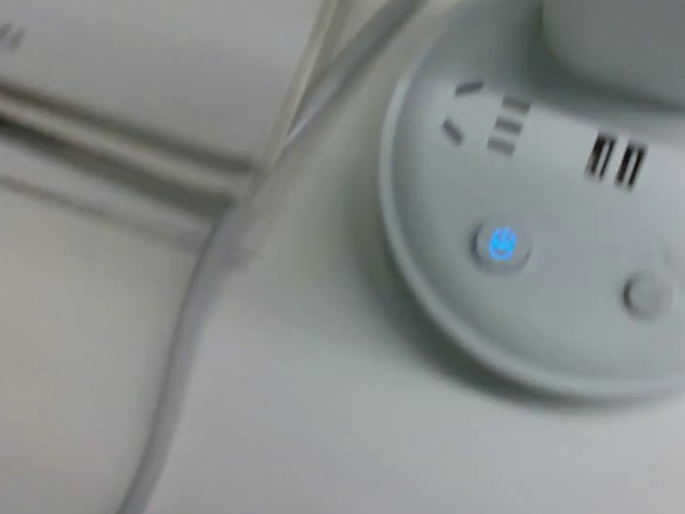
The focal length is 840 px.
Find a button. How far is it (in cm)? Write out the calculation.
Pixel: (501, 240)
Edge pixels: (475, 246), (531, 246)
Apparent span = 531 - 475 = 56 px
Real span ≈ 1.6 cm
Depth = focal length × real span / apparent span = 840 × 1.6 / 56 = 24.0 cm
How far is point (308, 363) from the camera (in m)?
0.271
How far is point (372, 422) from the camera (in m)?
0.264
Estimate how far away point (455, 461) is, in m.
0.260
